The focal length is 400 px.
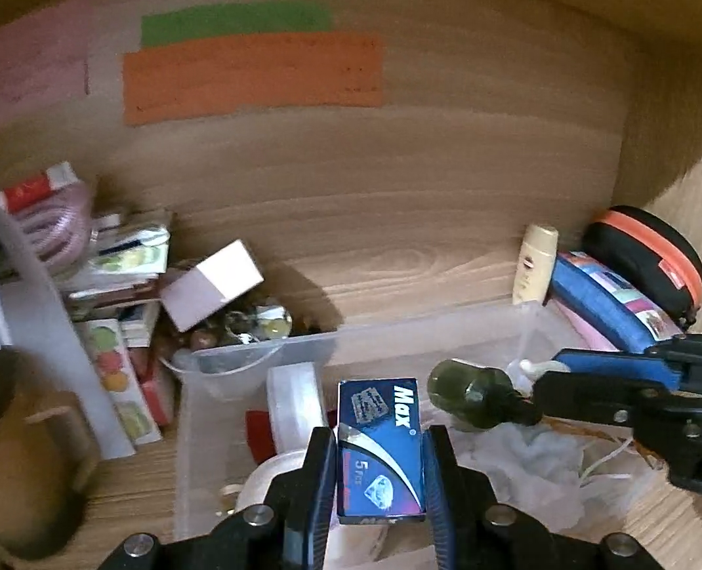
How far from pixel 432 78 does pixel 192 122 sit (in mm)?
201

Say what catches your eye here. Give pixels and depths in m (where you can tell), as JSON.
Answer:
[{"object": "pink box", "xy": [212, 288], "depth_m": 0.269}, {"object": "clear plastic bin", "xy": [264, 353]}]

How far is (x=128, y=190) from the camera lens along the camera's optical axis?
285 mm

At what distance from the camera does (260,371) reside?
0.857ft

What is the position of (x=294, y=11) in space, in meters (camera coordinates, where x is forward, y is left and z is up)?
(0.261, 0.047, 0.215)

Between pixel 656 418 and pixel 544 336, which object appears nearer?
pixel 656 418

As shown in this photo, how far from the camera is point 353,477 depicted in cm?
11.1

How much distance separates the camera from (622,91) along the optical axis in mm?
363

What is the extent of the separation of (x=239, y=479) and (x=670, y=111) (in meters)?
0.546

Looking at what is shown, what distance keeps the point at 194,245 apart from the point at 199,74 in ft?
0.465

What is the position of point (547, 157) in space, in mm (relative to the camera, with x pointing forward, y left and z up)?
(384, -207, 144)

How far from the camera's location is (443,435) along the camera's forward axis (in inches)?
4.17

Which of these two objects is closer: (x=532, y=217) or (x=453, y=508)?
(x=453, y=508)

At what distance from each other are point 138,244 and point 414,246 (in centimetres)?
25.0

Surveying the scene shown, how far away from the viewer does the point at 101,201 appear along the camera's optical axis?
279 millimetres

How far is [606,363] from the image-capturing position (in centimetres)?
14.5

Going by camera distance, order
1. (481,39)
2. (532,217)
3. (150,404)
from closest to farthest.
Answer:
(150,404) < (481,39) < (532,217)

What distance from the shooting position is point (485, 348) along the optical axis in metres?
0.303
